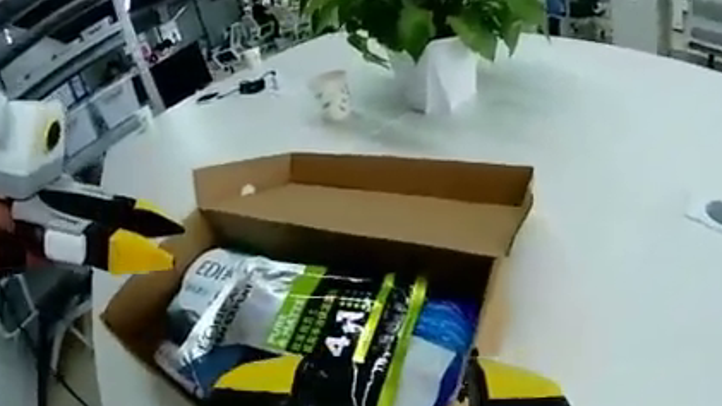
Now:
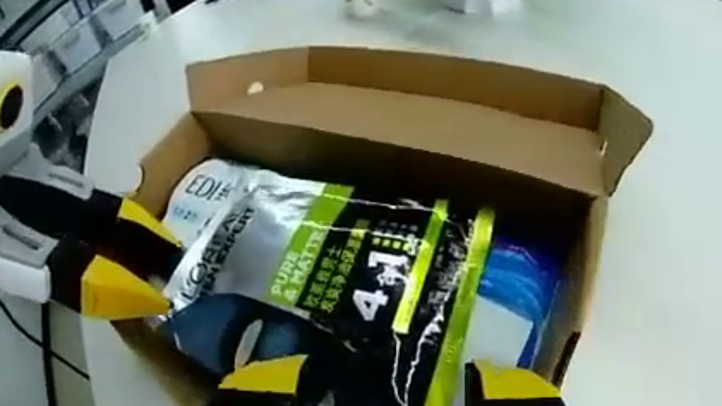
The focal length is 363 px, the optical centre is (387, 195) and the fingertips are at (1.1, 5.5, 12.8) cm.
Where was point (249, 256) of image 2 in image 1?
[250, 318]
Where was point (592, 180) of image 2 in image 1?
[497, 246]
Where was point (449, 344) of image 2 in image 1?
[392, 369]
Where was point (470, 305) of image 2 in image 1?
[407, 343]
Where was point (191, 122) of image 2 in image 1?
[198, 217]
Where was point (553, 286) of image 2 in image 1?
[472, 327]
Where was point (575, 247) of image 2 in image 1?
[484, 297]
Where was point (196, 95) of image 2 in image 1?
[201, 194]
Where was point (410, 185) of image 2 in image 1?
[370, 262]
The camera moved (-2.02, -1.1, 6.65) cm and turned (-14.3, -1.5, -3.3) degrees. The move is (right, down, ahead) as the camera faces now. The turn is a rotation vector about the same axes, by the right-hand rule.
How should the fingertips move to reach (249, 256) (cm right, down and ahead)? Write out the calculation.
In image 1: (250, 318)
Lens distortion: too large to triangulate
Estimated depth ≈ 17.5 cm
Right of the camera ≈ -7.1 cm
Down from the camera ≈ 3.1 cm
Offset = (right, down, depth) - fingertips = (-7.1, 3.1, 17.5) - (1.1, 5.5, 12.8) = (-8.2, -2.4, 4.7) cm
Would the fingertips close on that exact spot? no
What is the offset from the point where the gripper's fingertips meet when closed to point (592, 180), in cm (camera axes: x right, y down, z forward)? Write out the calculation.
In image 1: (497, 246)
Lens distortion: too large to triangulate
Estimated depth ≈ 14.7 cm
Right of the camera ≈ 9.4 cm
Down from the camera ≈ -0.7 cm
Offset = (right, down, depth) - fingertips = (9.4, -0.7, 14.7) - (1.1, 5.5, 12.8) = (8.3, -6.2, 1.9) cm
Would the fingertips close on that exact spot? no
